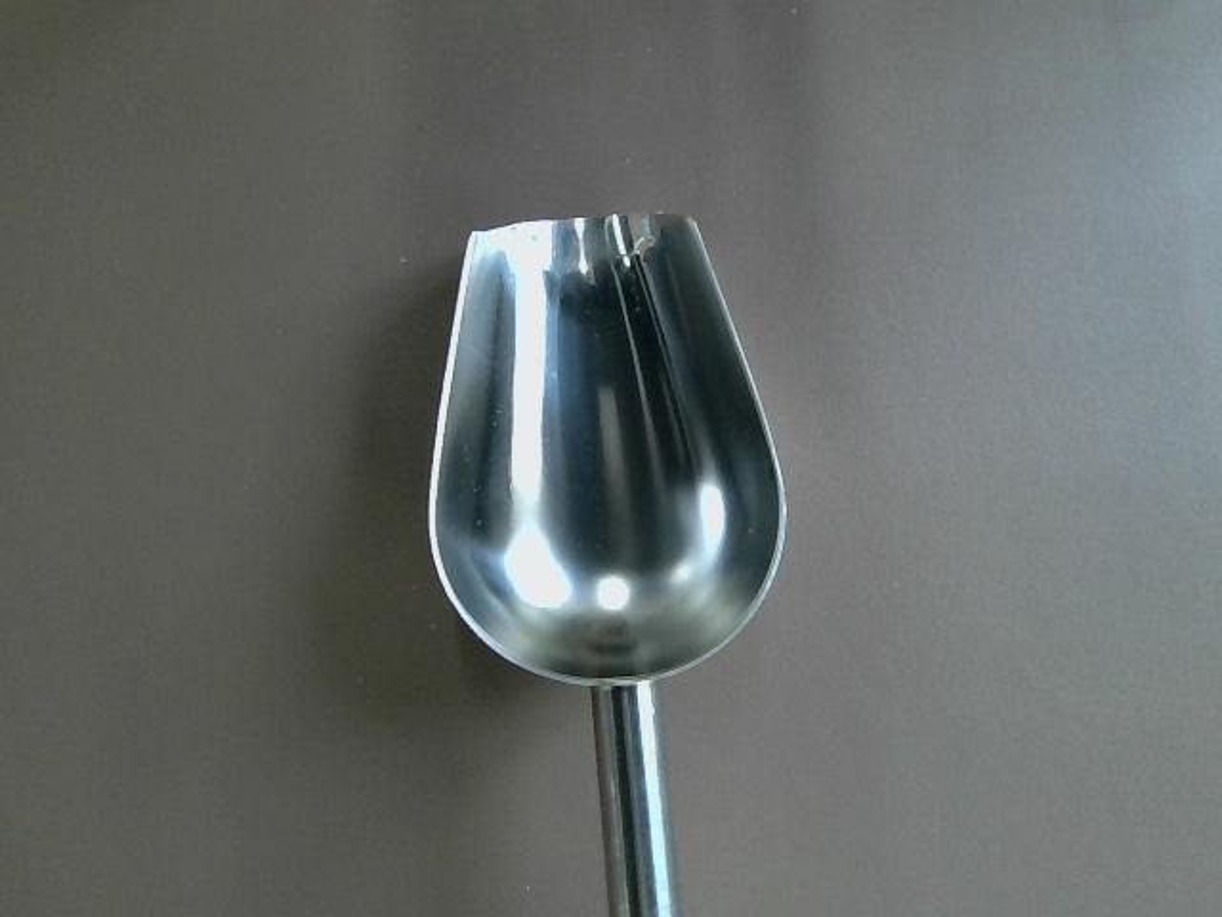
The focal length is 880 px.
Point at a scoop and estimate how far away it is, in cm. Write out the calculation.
Pixel: (608, 501)
Edges: (438, 565), (774, 565)
Apparent size = 774 - 438 = 336 px
Real size ≈ 9.2 cm
Distance from the camera = focal length · real size / apparent size = 880 · 9.2 / 336 = 24.1 cm
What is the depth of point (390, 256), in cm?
29.1
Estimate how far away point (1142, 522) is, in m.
0.285
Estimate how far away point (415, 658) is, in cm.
28.2
